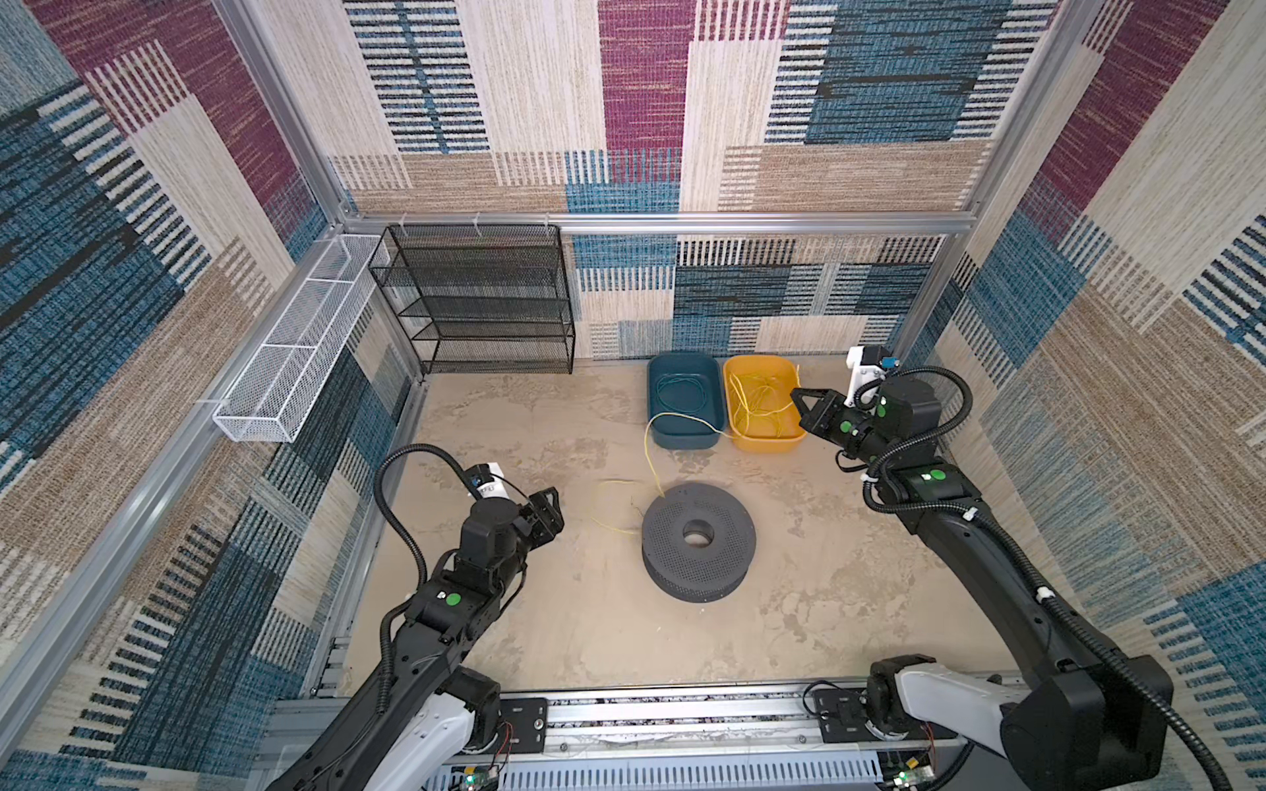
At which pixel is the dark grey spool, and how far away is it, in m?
(699, 540), 0.926 m
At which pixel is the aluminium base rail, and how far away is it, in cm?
(721, 737), 73.3 cm
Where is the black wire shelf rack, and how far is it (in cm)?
(465, 298), 112.2 cm
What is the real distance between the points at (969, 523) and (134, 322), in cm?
93.6
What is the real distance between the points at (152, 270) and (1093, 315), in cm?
124.7
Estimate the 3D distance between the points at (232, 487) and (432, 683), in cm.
43.3
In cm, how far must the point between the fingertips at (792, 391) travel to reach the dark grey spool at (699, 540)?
33.1
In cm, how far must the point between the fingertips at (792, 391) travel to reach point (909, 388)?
20.7
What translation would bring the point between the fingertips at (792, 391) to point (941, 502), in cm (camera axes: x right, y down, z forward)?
8.4, 12.9, -24.8
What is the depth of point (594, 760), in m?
0.721
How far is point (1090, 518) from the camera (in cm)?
74.3
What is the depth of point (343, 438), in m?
0.957
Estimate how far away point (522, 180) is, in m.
0.922
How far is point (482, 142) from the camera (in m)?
0.866
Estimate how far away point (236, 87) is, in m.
0.726
